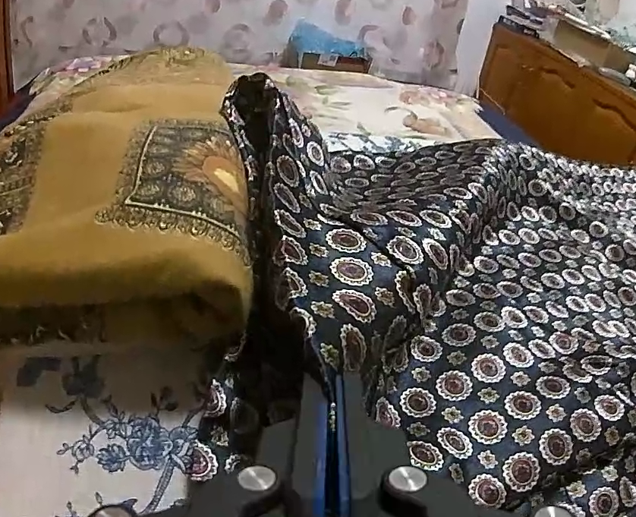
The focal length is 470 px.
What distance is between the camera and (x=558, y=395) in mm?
172

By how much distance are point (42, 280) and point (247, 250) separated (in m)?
0.07

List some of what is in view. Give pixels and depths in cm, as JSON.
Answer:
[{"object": "patterned garment", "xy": [527, 308], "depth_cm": 21.4}, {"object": "folded brown blanket", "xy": [110, 217], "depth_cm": 14.8}]

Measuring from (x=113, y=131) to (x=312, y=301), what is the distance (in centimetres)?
13.2

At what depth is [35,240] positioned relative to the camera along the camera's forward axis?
0.14 meters

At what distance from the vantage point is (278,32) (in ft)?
6.21

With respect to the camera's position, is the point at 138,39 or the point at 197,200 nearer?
the point at 197,200

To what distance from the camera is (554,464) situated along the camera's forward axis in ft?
0.48

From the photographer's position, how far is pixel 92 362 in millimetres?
173

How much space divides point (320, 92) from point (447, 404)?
123.6cm

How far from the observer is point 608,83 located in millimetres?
1431

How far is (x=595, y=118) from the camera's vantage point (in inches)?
59.46

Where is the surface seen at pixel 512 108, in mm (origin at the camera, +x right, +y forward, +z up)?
(922, 2017, 717)

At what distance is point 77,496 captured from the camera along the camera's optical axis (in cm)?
13.0

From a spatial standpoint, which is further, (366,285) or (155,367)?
(155,367)

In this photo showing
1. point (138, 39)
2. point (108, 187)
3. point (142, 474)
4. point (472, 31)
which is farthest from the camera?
point (472, 31)

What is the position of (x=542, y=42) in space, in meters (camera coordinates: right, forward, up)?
(0.997, 1.766, 0.973)

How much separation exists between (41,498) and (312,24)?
82.65 inches
